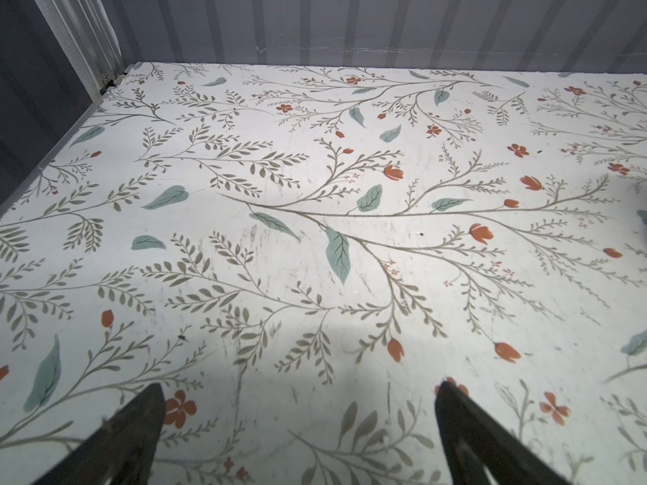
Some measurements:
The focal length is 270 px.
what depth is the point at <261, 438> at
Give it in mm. 117 mm
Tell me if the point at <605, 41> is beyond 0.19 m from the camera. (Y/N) Y
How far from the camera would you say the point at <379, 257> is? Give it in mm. 176 mm
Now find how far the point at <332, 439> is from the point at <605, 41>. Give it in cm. 51.5 cm
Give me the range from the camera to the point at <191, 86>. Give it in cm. 28.4 cm
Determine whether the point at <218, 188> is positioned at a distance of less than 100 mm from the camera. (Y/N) N
